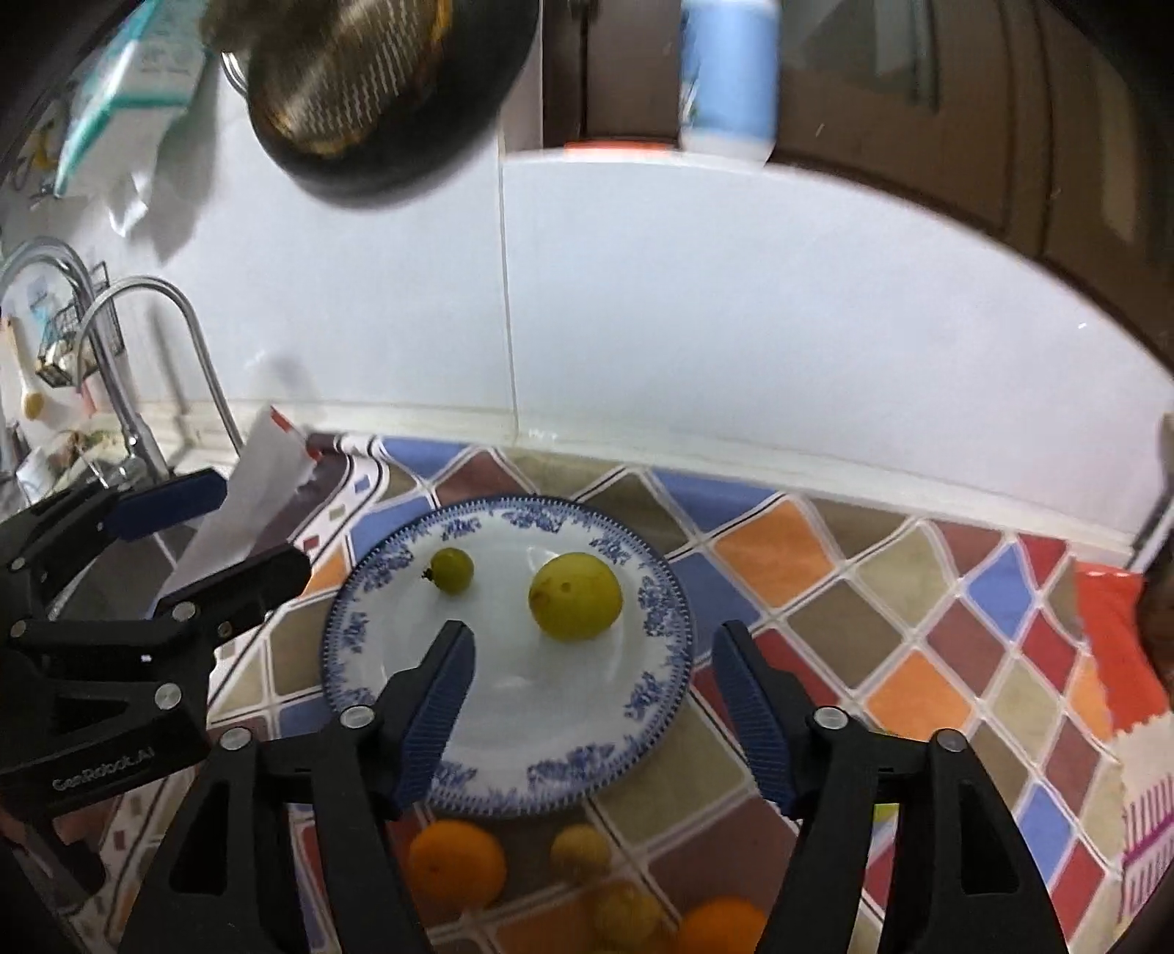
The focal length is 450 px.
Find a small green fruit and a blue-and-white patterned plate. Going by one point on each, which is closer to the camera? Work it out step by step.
Small green fruit: at (450, 569), depth: about 26.3 cm
Blue-and-white patterned plate: at (660, 661), depth: about 23.0 cm
Compare the depths: 23.0 < 26.3
Answer: blue-and-white patterned plate
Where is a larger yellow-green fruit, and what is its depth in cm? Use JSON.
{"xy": [575, 595], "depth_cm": 22.3}
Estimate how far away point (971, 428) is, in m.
0.24
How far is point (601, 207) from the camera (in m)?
0.22
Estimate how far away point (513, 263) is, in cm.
25.2
